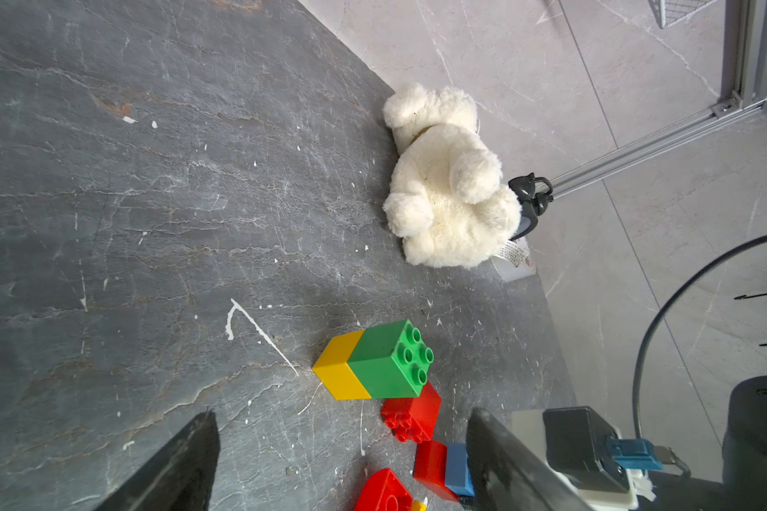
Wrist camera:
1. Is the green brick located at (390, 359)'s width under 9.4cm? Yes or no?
yes
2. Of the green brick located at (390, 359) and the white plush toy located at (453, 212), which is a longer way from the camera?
My answer is the white plush toy.
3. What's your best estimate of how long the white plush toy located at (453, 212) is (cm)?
Around 22.5cm, longest side.
